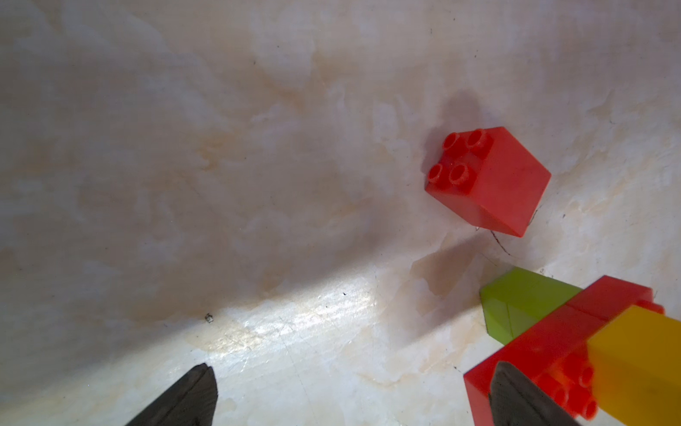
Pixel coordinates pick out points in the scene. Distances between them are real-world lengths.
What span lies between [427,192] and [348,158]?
1.82 inches

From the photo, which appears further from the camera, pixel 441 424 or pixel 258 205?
pixel 441 424

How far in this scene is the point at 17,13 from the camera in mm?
92

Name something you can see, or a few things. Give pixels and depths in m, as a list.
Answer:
- long red brick (527,352): 0.117 m
- loose red brick (487,181): 0.123 m

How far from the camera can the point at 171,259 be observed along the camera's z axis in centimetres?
11.4

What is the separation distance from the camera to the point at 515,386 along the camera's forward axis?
0.083 meters

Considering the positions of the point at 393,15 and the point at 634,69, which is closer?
the point at 393,15

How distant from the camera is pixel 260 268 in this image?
126 mm

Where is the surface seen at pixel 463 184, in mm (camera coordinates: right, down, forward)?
(54, -12, 126)

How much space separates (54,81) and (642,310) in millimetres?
239

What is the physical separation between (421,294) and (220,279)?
101 millimetres

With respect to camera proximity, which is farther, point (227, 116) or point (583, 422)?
point (583, 422)

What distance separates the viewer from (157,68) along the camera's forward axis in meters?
0.105

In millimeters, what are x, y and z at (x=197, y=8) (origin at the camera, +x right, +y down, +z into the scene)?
(-51, -69, 107)

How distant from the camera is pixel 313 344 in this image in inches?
5.47

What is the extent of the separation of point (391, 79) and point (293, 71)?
45 millimetres

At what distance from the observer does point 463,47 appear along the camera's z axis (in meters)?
0.146

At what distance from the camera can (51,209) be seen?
0.330 ft
